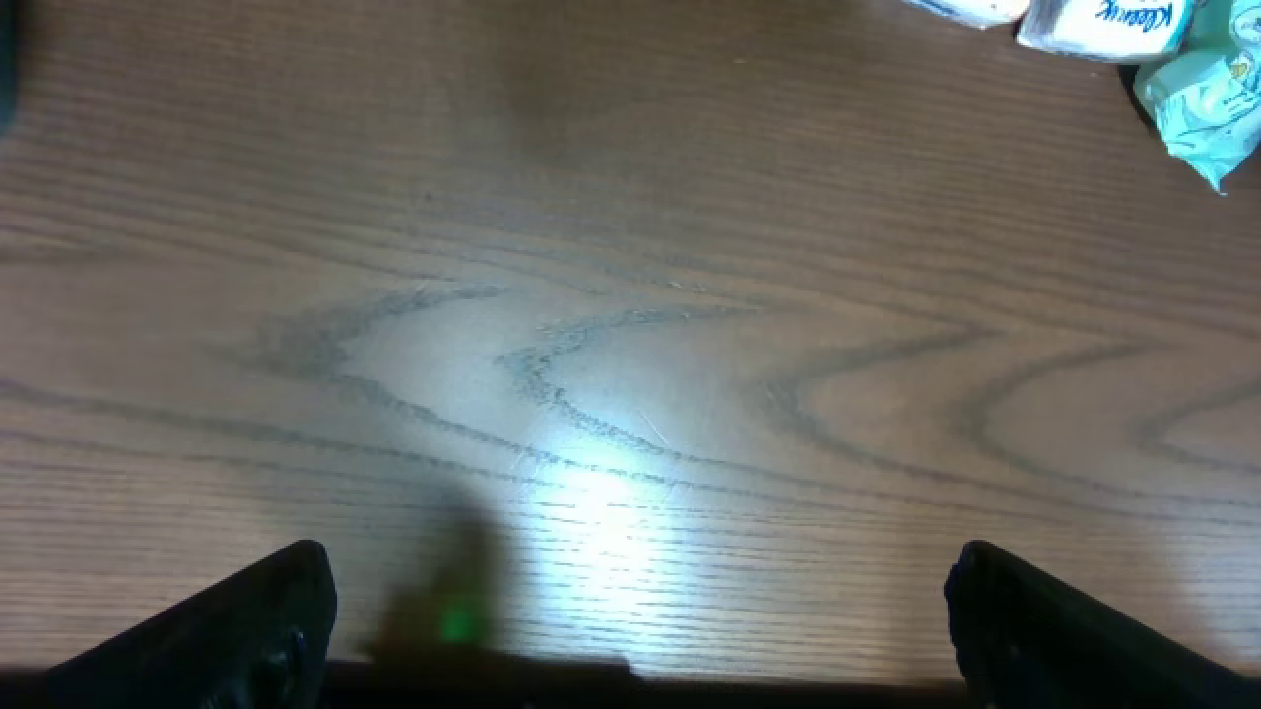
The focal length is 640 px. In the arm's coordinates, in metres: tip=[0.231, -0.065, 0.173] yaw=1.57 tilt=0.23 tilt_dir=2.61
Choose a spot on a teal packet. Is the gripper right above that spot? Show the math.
Teal packet: at (1196, 91)
Where the gripper would land: (582, 327)
Error right in the image ≈ 0.238 m
Error up in the image ≈ 0.095 m
Image right, in the arm's axes = (cos(yaw), sin(yaw)) = (cos(1.57), sin(1.57)) = (0.001, 1.000)
Image up, in the arm's axes = (-sin(yaw), cos(yaw)) = (-1.000, 0.001)
Move = error right × image right + error up × image up = 0.238 × (0.001, 1.000) + 0.095 × (-1.000, 0.001) = (-0.095, 0.238) m
Target = tip + move = (0.231, -0.065) + (-0.095, 0.238) = (0.136, 0.173) m
Distance to move = √((-0.095)² + 0.238²) = 0.256 m
Lined up (within 0.02 m)? 0.256 ≥ 0.02, so no
